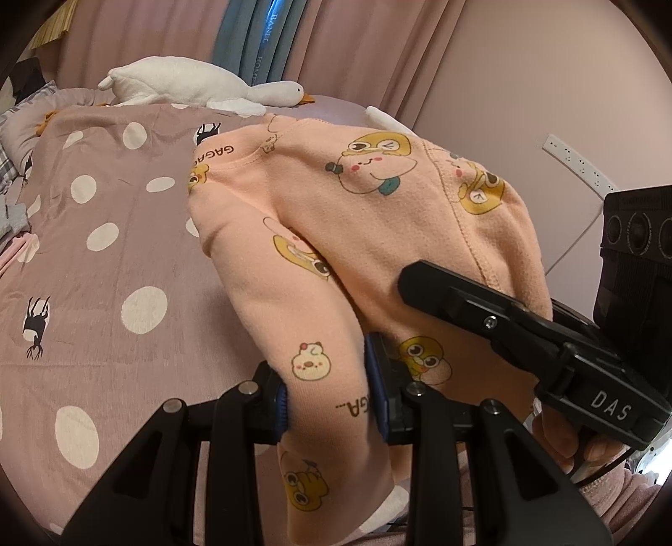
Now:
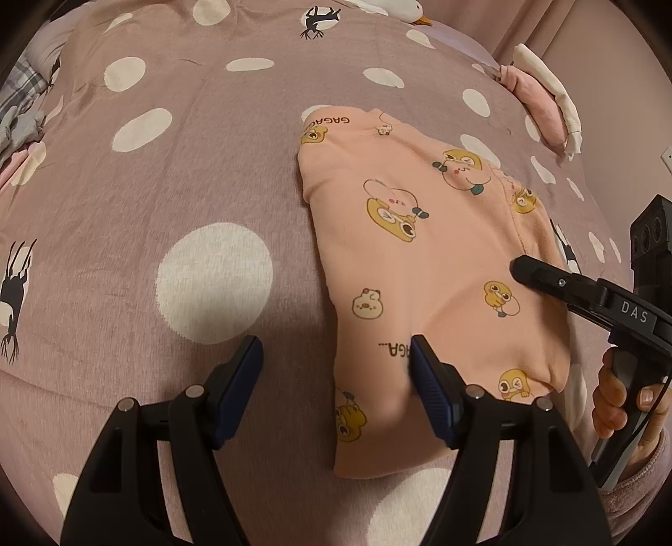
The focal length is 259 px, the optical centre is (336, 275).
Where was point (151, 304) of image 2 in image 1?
[120, 319]
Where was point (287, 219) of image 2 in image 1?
[176, 281]
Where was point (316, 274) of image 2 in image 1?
[187, 302]
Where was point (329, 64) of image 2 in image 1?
hidden
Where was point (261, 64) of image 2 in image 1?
[168, 181]
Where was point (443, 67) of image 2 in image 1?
hidden
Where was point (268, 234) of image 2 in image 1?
[167, 288]
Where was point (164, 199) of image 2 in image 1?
[122, 275]
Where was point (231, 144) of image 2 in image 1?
[151, 245]
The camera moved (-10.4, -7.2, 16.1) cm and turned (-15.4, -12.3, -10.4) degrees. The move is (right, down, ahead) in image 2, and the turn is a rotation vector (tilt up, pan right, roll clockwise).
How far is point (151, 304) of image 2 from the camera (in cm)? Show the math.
Match in image 1: (120, 319)
Lens distortion: too large to triangulate
Estimated depth ≈ 11.1 cm
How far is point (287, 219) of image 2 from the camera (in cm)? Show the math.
Match in image 1: (176, 281)
Lens distortion: too large to triangulate
Estimated depth ≈ 15.2 cm
